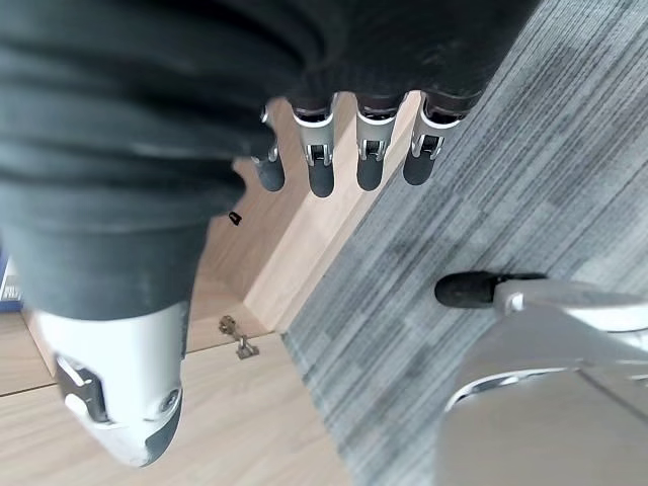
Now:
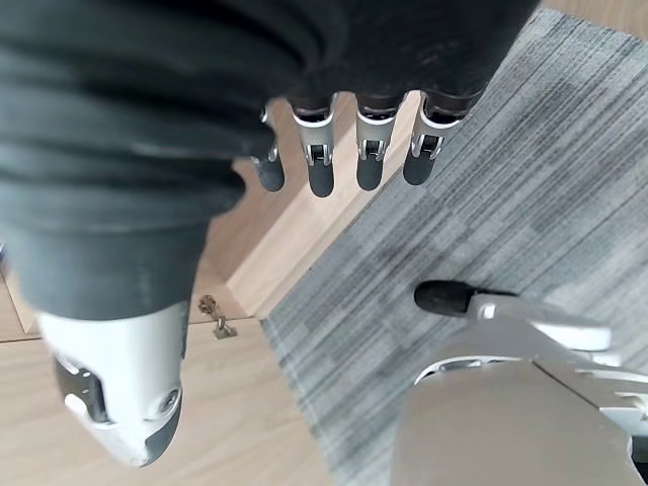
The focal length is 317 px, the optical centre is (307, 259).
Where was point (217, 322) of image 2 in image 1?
[238, 342]
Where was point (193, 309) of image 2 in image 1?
[212, 332]
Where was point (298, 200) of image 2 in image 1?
[303, 209]
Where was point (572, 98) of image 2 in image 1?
[575, 62]
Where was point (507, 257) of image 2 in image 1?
[528, 237]
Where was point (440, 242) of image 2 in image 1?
[455, 231]
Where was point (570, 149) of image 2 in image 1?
[580, 114]
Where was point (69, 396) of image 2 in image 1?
on the gripper
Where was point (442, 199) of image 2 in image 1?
[451, 186]
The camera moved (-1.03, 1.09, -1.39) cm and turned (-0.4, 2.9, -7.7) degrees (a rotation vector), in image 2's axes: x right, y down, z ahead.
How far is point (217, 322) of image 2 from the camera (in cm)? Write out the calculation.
Same point in image 1: (238, 342)
Lens distortion: small
With the camera's turn undone = (238, 342) rotated by (0.4, -2.9, 7.7) degrees = (211, 330)
Shift in y = 330 - 322 = 8 px, too small to triangulate
Depth ≈ 62.0 cm
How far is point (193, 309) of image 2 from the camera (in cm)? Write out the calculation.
Same point in image 1: (212, 332)
Lens distortion: small
With the camera's turn undone = (212, 332) rotated by (0.4, -2.9, 7.7) degrees = (185, 316)
Shift in x = 185 - 193 = -8 px, too small to triangulate
Depth ≈ 59.2 cm
